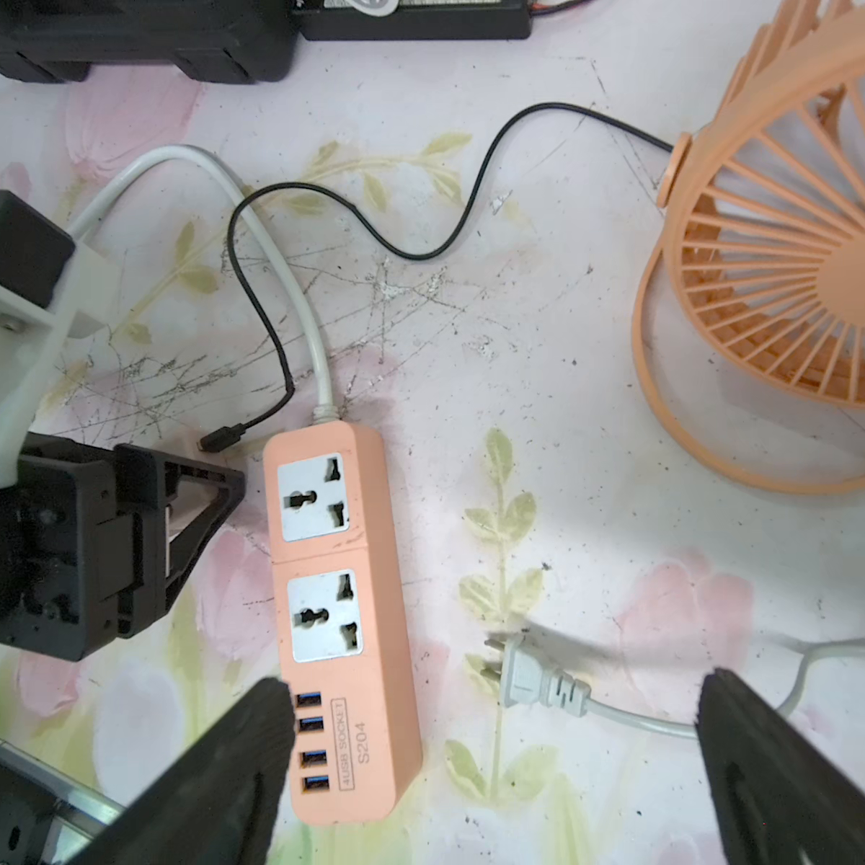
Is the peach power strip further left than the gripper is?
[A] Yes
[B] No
A
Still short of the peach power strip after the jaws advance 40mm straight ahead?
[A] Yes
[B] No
A
